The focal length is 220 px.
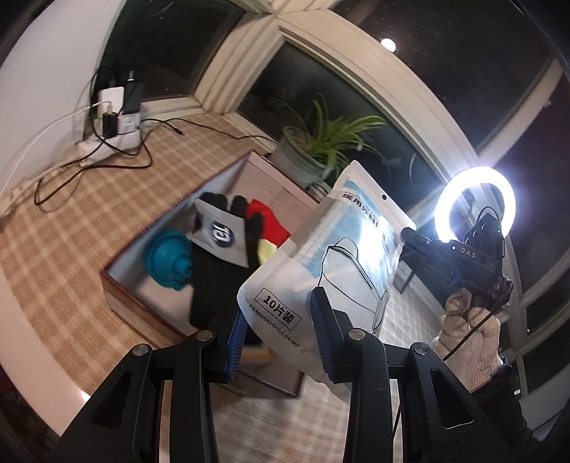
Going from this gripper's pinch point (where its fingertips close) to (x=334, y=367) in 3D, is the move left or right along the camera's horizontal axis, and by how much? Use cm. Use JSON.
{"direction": "right", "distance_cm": 1.9}

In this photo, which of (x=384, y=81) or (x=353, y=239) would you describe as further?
(x=384, y=81)

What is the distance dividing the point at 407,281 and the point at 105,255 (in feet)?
2.381

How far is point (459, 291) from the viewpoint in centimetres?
20.7

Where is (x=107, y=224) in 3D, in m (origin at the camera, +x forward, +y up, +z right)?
(0.226, 0.017, -0.233)

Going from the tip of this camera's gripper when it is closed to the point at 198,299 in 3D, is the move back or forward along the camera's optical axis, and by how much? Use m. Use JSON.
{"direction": "forward", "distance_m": 0.055}

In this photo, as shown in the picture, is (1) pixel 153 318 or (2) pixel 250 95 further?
(2) pixel 250 95

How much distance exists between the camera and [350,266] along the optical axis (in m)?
0.161

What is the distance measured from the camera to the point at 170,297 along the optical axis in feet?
0.764

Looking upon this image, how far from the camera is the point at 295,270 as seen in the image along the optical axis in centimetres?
13.2

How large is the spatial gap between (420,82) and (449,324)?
54.6 cm

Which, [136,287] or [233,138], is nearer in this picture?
[136,287]

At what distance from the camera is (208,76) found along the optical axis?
0.473 m

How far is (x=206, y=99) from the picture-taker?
53.0 centimetres

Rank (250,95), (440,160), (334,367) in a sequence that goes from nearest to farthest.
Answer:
(334,367) → (440,160) → (250,95)

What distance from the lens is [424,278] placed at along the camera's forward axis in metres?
0.735

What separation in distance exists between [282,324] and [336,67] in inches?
23.66

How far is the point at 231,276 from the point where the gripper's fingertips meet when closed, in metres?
0.106

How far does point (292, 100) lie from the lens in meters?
0.554

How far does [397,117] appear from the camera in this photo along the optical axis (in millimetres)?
454

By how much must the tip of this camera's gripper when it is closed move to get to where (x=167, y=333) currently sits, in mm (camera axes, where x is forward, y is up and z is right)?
(7, -38, -85)

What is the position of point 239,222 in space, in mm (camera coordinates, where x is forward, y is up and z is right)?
(281, 19, -53)

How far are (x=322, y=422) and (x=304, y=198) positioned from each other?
37.2cm

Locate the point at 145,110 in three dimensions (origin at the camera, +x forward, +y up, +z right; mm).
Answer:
(363, 284, -305)

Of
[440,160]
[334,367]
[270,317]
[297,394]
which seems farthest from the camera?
[440,160]

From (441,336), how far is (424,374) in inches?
9.82

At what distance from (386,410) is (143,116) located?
1.806 feet
